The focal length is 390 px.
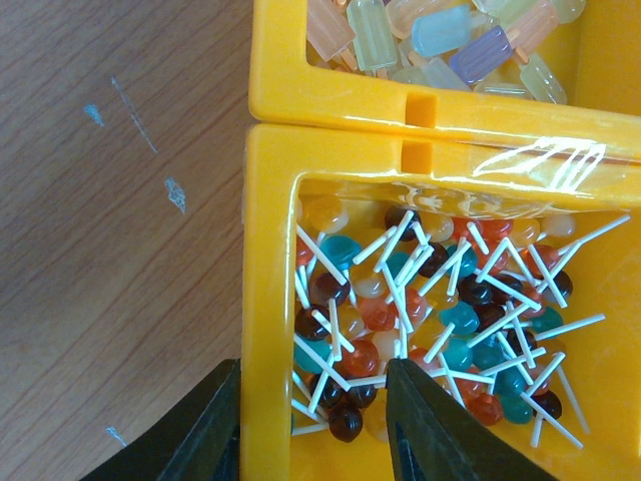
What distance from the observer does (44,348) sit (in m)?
0.138

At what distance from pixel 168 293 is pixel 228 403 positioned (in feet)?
0.266

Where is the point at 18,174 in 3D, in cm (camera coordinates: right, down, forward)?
(-10.2, -2.3, 13.2)

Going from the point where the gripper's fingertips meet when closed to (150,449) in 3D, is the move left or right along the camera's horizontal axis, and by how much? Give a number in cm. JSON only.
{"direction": "left", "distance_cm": 2.5}

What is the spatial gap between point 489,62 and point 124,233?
0.157m

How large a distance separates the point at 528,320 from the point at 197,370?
5.42 inches

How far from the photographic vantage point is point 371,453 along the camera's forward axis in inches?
5.80

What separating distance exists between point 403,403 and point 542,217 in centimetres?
11.7

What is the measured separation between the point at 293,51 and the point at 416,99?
0.028 metres

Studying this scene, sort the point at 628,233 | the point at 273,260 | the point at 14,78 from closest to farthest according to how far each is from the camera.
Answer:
1. the point at 273,260
2. the point at 14,78
3. the point at 628,233

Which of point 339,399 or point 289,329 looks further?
point 339,399

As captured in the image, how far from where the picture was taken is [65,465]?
0.143m

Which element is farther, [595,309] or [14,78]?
[595,309]

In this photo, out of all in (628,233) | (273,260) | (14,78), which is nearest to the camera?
(273,260)

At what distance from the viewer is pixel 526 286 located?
6.35 inches

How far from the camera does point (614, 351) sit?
0.156 metres

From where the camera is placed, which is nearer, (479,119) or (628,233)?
(479,119)

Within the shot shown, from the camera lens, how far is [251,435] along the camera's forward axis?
3.25 inches

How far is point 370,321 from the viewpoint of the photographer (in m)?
0.148

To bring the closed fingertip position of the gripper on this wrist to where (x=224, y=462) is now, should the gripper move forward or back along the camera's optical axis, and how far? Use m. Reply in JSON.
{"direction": "back", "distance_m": 0.017}

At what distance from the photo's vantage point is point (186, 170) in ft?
0.475

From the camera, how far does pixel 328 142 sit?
0.272ft

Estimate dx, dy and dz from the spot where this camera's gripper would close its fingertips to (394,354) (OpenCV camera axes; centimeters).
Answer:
(2.9, 0.8, 5.3)

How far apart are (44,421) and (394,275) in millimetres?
138

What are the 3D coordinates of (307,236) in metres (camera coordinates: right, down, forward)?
(-0.003, -0.002, 0.141)

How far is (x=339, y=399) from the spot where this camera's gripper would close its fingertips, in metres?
0.061

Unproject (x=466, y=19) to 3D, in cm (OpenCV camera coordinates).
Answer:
(5.9, -8.8, 15.3)
